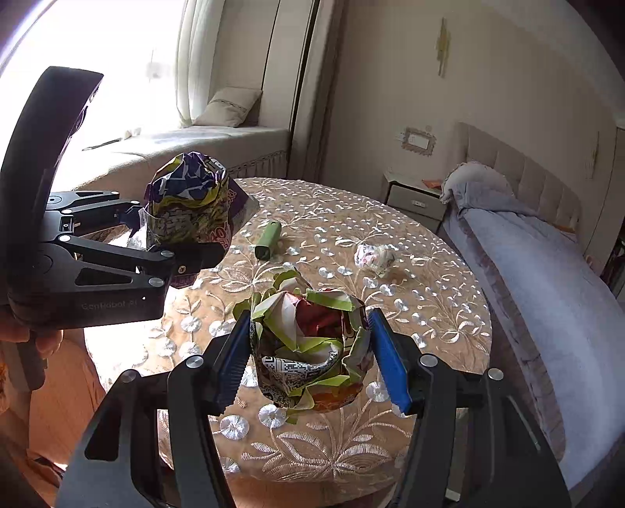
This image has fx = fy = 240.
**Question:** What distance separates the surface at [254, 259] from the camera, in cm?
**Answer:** approx. 36.4 centimetres

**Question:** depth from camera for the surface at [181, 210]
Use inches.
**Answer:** approx. 4.7 inches

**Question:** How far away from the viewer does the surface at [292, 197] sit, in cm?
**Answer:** approx. 62.2 centimetres

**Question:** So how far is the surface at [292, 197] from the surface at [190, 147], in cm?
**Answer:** approx. 35.5 centimetres

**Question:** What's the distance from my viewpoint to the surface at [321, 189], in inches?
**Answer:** approx. 28.4 inches

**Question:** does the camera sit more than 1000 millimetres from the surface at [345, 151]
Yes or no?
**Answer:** yes

